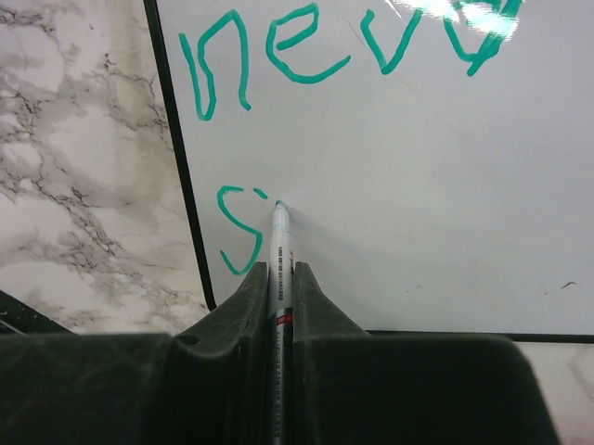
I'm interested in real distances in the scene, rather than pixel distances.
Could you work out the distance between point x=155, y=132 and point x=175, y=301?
137mm
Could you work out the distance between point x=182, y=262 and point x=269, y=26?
185mm
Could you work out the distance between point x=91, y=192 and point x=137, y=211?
47mm
